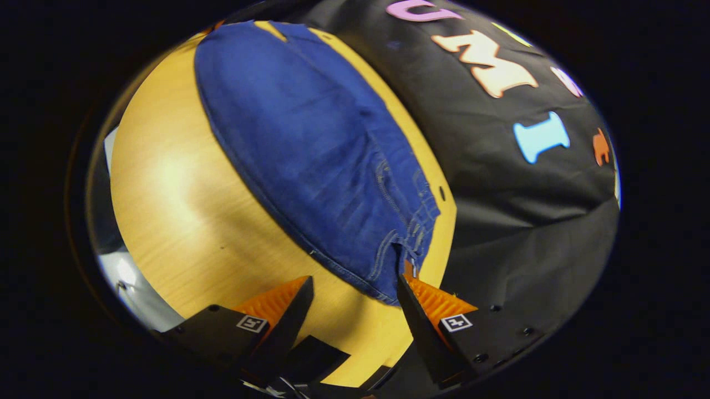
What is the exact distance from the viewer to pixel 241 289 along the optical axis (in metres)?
0.107

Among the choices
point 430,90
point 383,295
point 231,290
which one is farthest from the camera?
point 430,90

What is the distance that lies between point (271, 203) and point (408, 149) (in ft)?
1.176

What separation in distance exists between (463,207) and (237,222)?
82.4 centimetres

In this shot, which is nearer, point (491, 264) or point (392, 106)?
point (392, 106)

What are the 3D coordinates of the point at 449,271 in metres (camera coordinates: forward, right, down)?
(0.732, 0.460, 0.378)

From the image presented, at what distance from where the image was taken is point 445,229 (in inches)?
19.16

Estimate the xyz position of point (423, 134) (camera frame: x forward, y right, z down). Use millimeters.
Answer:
(604, 262, -305)

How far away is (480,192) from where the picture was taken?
60.9 cm

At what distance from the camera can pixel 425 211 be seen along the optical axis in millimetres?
386

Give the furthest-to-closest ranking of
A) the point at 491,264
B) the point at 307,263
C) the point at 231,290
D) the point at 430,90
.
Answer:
the point at 491,264 > the point at 430,90 > the point at 307,263 > the point at 231,290

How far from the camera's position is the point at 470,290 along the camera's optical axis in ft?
1.892

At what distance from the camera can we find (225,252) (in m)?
0.110

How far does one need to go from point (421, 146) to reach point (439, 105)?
20.3cm

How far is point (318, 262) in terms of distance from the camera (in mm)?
171

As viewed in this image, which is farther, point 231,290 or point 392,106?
point 392,106

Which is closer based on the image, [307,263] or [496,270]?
[307,263]

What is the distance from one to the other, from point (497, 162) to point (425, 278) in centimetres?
55.1

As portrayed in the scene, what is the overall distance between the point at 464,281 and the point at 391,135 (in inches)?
30.13

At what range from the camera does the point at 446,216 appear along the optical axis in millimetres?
530

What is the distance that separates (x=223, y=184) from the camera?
0.122m

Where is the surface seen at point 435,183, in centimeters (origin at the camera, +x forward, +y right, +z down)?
(52.6, 25.4, -7.5)

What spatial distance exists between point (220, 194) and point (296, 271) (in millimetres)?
106
